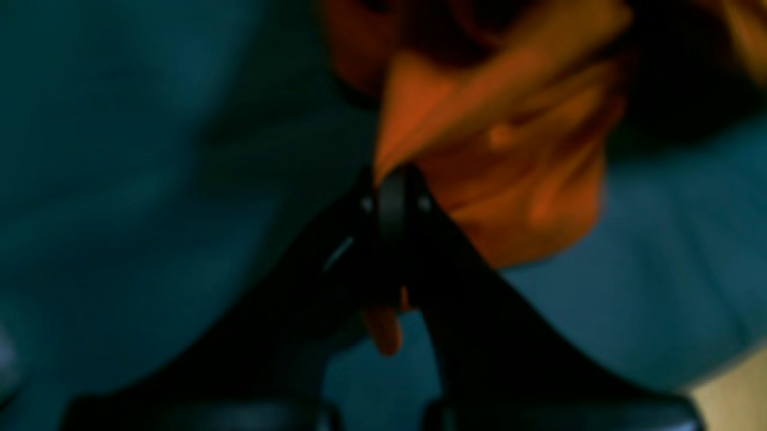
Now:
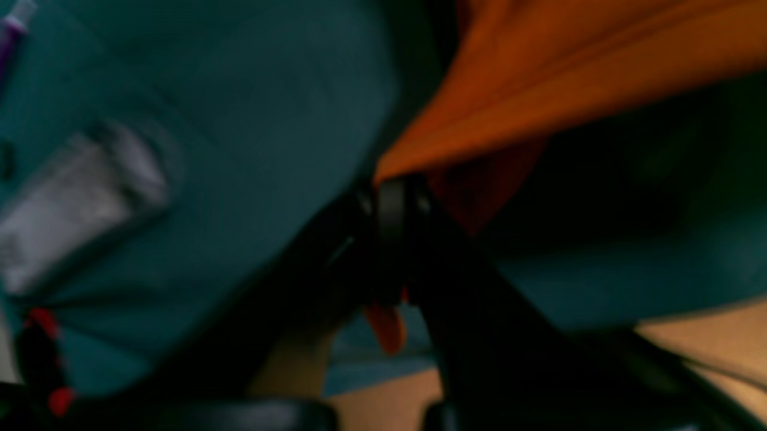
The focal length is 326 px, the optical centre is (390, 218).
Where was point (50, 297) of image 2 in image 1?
out of view
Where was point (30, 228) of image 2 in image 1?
out of view
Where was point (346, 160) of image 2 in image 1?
[186, 325]
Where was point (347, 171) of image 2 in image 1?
[189, 338]
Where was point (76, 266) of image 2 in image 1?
out of view
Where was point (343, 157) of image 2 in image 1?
[182, 322]
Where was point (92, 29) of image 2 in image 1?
out of view
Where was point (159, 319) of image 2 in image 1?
out of view
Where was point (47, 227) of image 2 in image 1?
out of view
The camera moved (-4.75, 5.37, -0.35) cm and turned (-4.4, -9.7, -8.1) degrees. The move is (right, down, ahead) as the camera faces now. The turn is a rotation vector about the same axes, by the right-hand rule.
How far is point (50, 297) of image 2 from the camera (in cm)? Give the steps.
In image 1: out of view, so can't triangulate
Depth ≈ 20.3 cm
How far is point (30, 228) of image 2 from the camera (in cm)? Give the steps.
In image 1: out of view, so can't triangulate
Depth ≈ 18.8 cm
